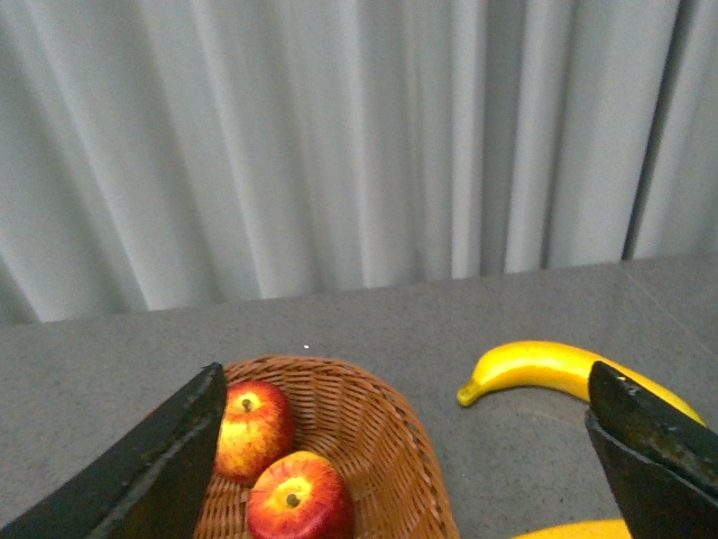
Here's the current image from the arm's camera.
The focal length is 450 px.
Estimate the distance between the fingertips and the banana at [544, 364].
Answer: The banana at [544, 364] is 36.0 cm away.
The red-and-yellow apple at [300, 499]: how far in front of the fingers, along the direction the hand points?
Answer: Still 9.6 cm.
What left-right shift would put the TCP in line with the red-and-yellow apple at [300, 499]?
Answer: Probably 4.6 cm to the left.
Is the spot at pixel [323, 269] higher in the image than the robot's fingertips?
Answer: Yes.
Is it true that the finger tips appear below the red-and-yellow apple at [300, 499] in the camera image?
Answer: No.
